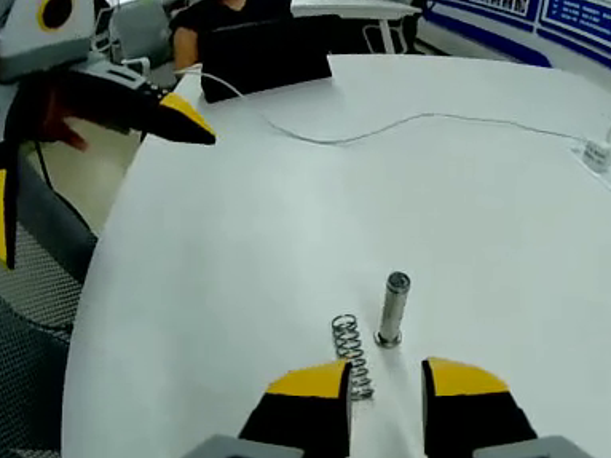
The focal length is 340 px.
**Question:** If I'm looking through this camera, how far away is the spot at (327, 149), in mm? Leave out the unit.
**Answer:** 363

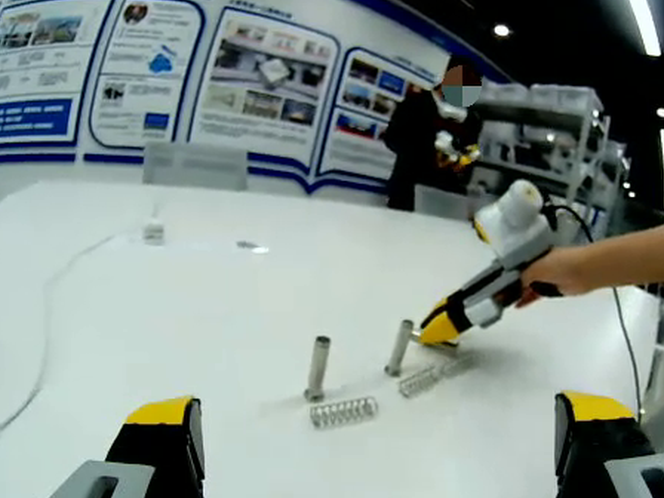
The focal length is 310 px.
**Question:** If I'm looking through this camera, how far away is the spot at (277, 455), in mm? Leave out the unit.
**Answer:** 173

